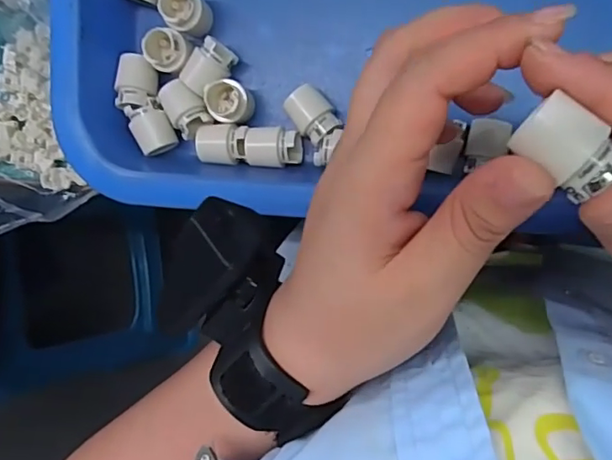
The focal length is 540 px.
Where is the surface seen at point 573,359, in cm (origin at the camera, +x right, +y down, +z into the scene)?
(9.7, 4.7, 18.8)

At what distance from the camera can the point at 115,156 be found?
298 millimetres

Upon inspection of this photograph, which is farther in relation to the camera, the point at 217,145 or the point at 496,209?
the point at 217,145

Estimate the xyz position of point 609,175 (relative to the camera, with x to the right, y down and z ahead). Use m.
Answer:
(0.079, -0.014, 0.138)

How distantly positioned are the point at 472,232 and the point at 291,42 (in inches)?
7.13

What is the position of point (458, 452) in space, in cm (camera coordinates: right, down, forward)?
(4.7, 6.9, 16.0)

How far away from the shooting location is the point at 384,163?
0.159 meters

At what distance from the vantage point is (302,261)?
0.193m

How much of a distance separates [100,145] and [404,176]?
0.192 meters

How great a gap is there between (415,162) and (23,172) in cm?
27.0

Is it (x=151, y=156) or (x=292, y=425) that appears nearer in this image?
(x=292, y=425)

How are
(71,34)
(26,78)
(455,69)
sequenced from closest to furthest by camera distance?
(455,69)
(71,34)
(26,78)

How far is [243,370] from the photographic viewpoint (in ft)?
0.665

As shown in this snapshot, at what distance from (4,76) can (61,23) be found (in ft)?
0.214

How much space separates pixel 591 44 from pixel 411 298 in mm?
201

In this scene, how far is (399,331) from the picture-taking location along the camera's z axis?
0.552ft

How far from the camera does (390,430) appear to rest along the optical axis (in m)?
0.176

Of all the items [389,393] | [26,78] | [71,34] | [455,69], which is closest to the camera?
[455,69]

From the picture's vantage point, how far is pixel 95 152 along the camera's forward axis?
29.0cm

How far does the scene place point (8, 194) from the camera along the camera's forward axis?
0.331 meters

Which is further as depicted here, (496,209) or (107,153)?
(107,153)

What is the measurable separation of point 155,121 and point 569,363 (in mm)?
234

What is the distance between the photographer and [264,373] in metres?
0.200
